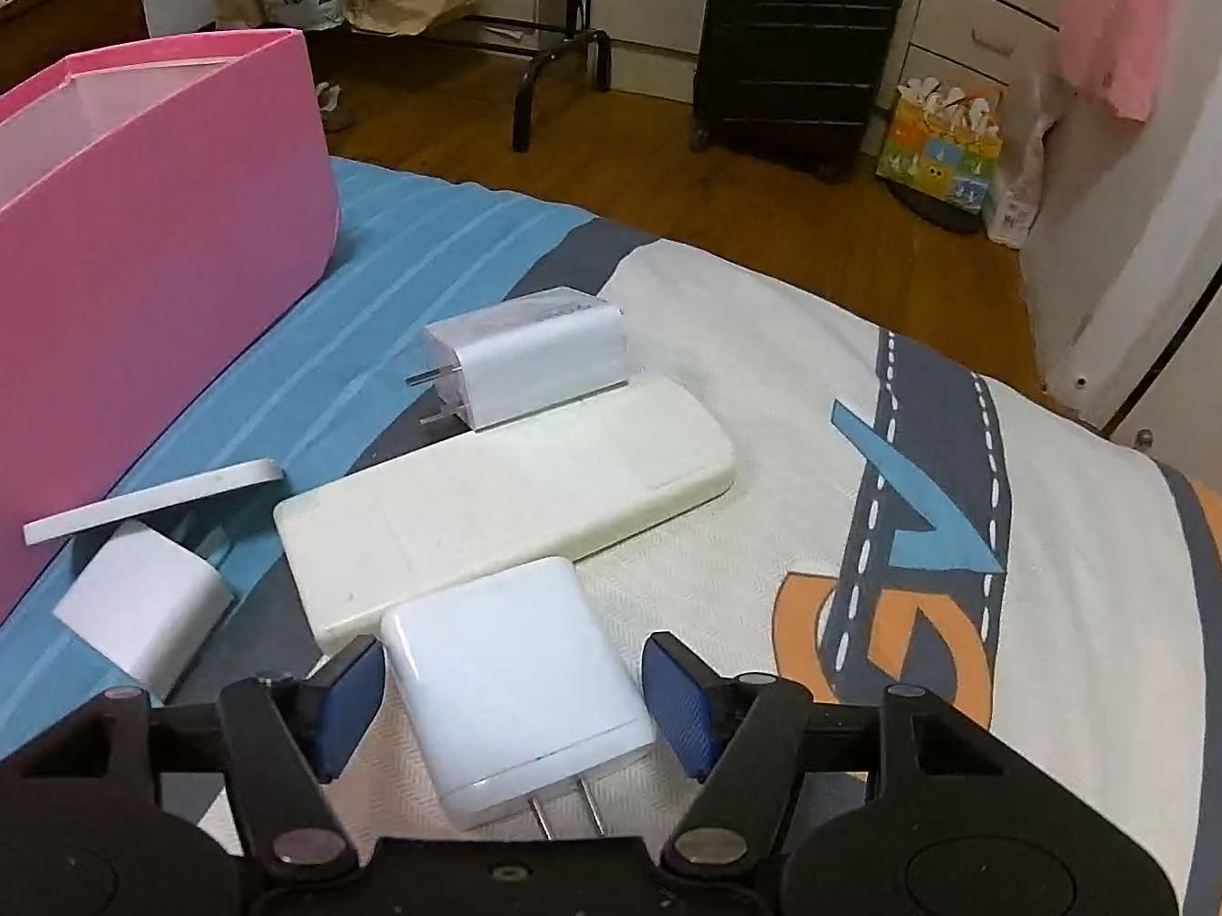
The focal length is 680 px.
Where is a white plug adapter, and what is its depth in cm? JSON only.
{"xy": [518, 674], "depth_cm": 15.1}
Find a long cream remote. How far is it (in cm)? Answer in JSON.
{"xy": [508, 510], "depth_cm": 19.2}
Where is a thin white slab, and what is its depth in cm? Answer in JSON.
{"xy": [153, 500], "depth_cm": 17.7}
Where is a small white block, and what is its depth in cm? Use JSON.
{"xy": [147, 604], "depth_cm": 17.1}
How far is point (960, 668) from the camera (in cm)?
16.9
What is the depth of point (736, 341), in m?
0.254
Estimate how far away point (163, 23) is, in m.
1.223
